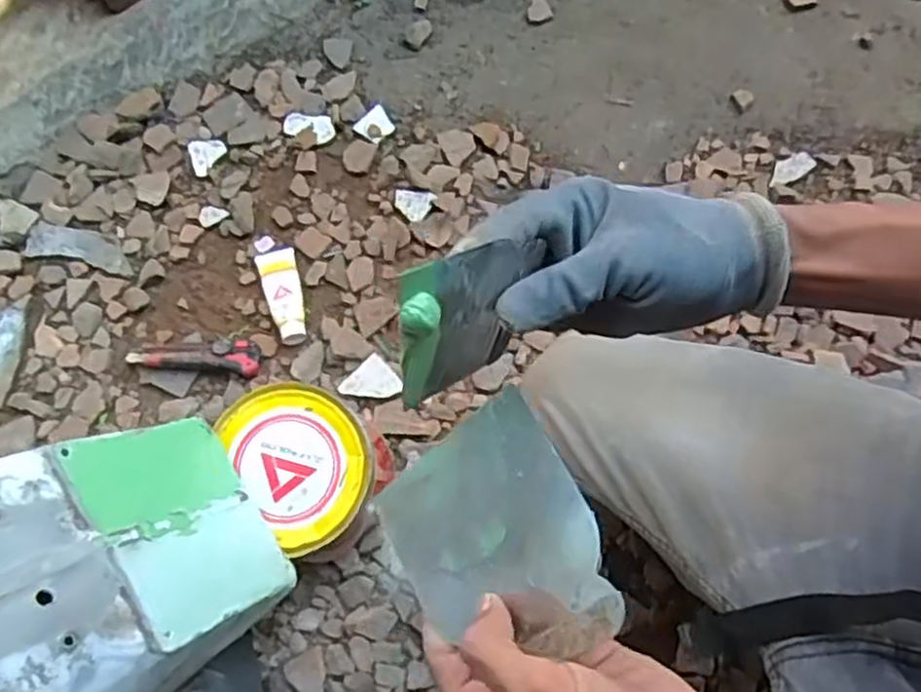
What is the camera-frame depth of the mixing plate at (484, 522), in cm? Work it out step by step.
Opposite edges: (444, 437), (574, 659)
Real span across the line of sight ≈ 12.7 cm
Span in pixels = √((574 - 444)² + (659 - 437)²) = 257 px
Focal length ≈ 760 px
Distance from the camera = focal length × real span / span in pixels = 760 × 12.7 / 257 = 37.6 cm
